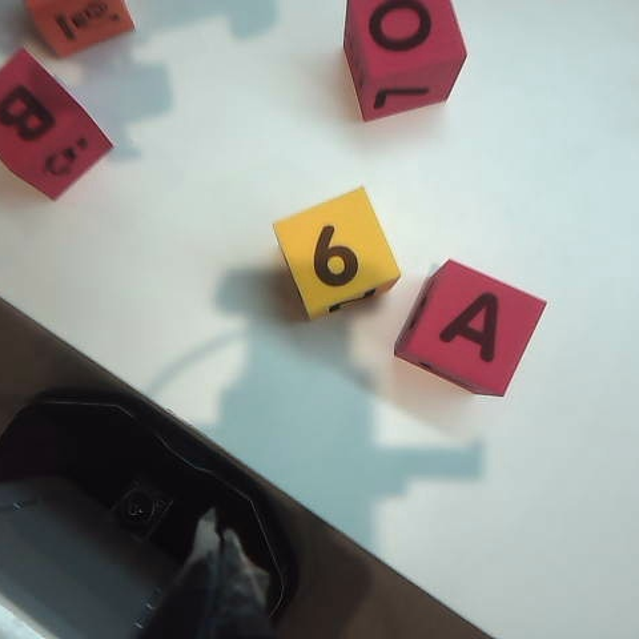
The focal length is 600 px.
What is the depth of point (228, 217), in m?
0.359
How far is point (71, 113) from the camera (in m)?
0.319
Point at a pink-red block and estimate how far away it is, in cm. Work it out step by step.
Pixel: (21, 112)
Edge pixels: (0, 159), (69, 95)
Size in the image = √((69 − 0)² + (159 − 95)²) = 94 px
Physical size ≈ 4.9 cm
Depth = focal length × physical size / size in the image = 600 × 4.9 / 94 = 31.3 cm
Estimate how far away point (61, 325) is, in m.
0.359
